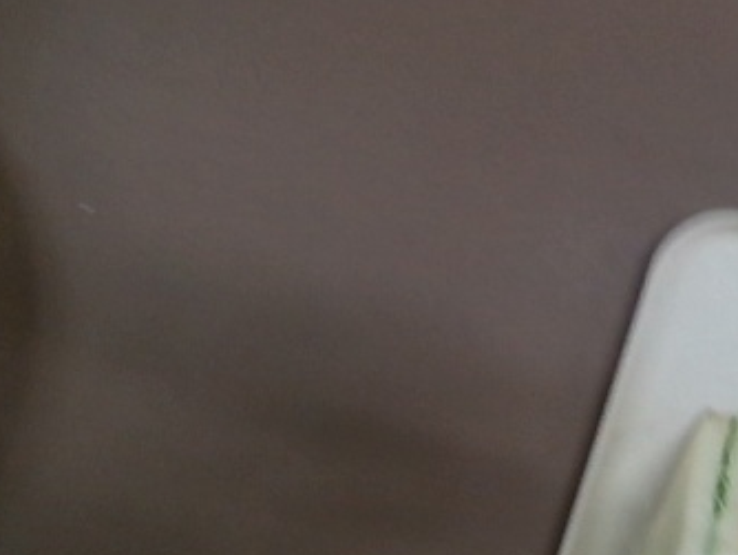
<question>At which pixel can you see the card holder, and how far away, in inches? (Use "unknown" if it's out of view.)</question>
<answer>unknown</answer>
